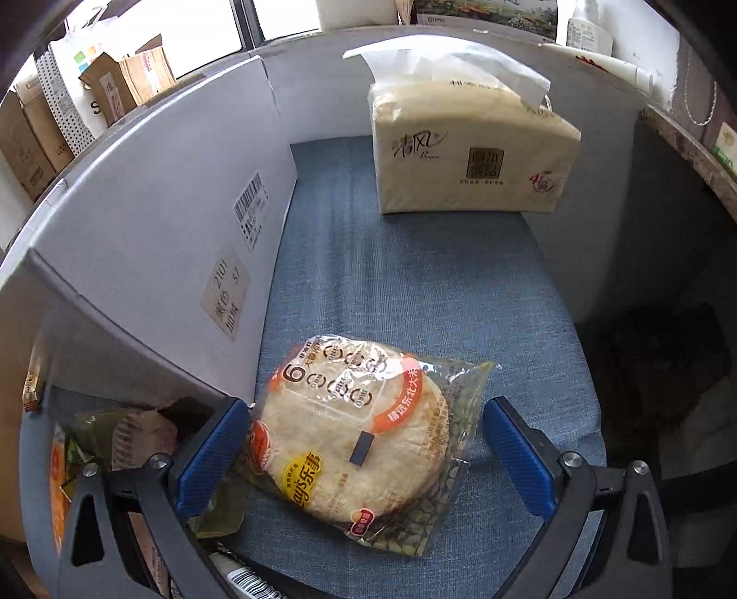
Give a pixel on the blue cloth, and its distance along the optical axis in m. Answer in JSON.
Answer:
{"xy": [415, 277], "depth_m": 0.157}

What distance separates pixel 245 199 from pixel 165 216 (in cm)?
6.6

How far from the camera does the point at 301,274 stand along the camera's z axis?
6.57 inches

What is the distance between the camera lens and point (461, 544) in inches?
3.37

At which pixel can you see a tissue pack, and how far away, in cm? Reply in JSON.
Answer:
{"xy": [465, 152], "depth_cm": 13.6}

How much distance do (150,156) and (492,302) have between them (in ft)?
0.55

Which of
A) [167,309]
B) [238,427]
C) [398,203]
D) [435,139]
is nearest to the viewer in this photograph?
[167,309]

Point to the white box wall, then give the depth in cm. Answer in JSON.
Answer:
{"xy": [161, 221], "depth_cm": 7.2}

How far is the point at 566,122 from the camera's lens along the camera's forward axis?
11.0cm

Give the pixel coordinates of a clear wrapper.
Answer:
(369, 438)

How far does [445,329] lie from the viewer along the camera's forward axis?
0.454 feet

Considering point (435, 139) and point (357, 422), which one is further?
point (435, 139)

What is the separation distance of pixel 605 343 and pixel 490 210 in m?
0.86

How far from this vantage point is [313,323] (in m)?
0.15

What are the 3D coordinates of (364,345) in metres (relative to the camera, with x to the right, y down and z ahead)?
(0.001, 0.011, 0.118)

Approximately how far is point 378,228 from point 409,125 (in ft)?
0.24

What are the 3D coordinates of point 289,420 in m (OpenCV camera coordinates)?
(-0.029, 0.040, 0.103)

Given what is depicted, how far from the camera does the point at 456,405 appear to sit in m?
0.10

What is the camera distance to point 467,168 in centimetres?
14.6

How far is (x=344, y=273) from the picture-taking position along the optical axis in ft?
0.54

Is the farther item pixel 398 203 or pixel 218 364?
pixel 398 203
